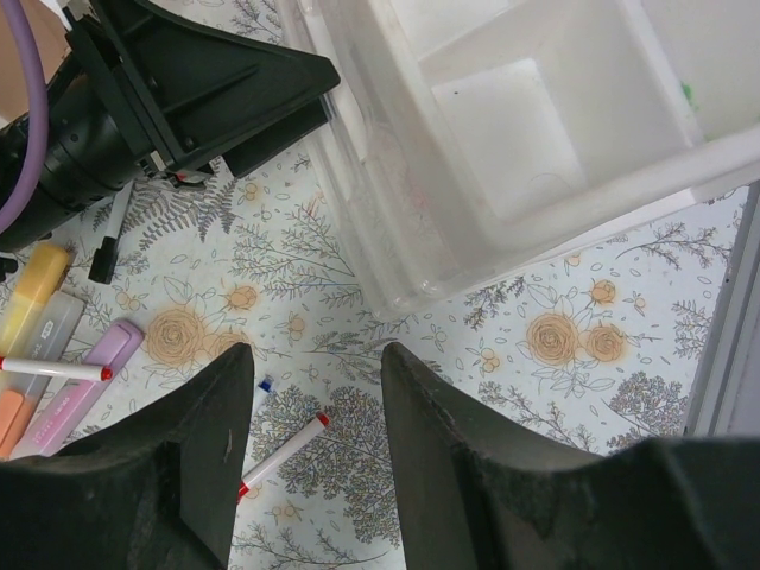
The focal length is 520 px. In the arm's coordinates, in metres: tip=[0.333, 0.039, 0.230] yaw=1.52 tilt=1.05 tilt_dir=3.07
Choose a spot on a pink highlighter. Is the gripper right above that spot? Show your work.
Pink highlighter: pixel (78, 394)
Spot straight below the gripper: (307, 369)
Error right in the image ≈ -0.155 m
Error up in the image ≈ -0.018 m
Image right, in the arm's axes = (cos(yaw), sin(yaw)) = (cos(1.52), sin(1.52)) = (0.051, 0.999)
Image up, in the arm's axes = (-sin(yaw), cos(yaw)) = (-0.999, 0.051)
Move = error right * image right + error up * image up = -0.155 * (0.051, 0.999) + (-0.018) * (-0.999, 0.051) = (0.010, -0.156) m
New position = tip + move = (0.333, 0.039) + (0.010, -0.156) = (0.343, -0.117) m
Length of the move = sqrt(0.010^2 + (-0.156)^2) = 0.156 m
Lined up (within 0.02 m)? 0.156 >= 0.02, so no
